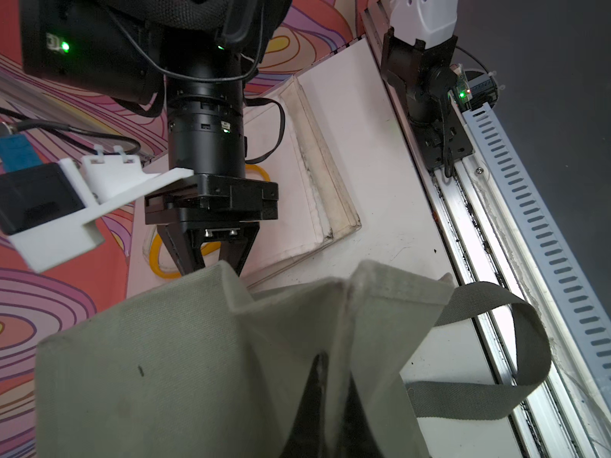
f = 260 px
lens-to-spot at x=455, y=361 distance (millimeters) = 317
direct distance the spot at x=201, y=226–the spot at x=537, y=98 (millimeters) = 481
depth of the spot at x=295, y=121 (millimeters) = 540
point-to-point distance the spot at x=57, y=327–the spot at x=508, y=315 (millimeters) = 812
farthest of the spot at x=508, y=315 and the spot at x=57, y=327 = spot at x=57, y=327
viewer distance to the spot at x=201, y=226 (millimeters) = 194
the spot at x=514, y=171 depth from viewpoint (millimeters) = 337
